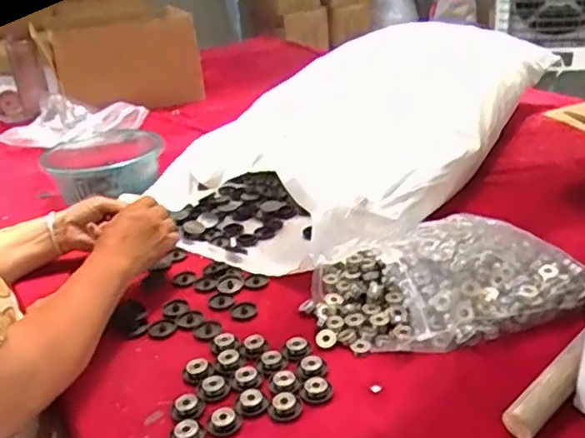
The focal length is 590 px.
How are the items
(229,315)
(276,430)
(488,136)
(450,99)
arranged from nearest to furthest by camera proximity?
(276,430)
(229,315)
(488,136)
(450,99)

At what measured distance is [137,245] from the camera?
70.3 centimetres

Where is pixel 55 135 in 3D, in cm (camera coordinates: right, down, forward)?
(-53.9, -19.0, 134.2)

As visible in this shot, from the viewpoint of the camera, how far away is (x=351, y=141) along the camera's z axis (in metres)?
1.042

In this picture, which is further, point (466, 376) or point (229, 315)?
point (229, 315)

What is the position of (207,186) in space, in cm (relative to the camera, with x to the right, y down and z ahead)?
(-14.1, -5.3, 97.6)

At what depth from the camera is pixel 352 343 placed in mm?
643

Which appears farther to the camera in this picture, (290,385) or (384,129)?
(384,129)

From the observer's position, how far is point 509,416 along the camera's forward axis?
0.512 m

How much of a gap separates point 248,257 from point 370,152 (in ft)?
1.097

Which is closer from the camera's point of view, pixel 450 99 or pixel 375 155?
pixel 375 155

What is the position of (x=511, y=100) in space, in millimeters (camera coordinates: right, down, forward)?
(437, -237, 1179)

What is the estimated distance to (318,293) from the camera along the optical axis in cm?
72.0

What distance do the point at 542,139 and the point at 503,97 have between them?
0.398 ft

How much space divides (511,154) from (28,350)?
87.8 centimetres

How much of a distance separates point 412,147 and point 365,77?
6.21 inches

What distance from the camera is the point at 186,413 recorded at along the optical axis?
0.567 metres

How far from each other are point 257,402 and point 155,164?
1.914 feet

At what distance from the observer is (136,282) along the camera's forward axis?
77.4cm

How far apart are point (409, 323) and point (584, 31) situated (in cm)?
240.0

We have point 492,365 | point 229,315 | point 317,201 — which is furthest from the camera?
point 317,201

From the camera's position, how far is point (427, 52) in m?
1.173

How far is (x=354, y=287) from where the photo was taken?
713mm
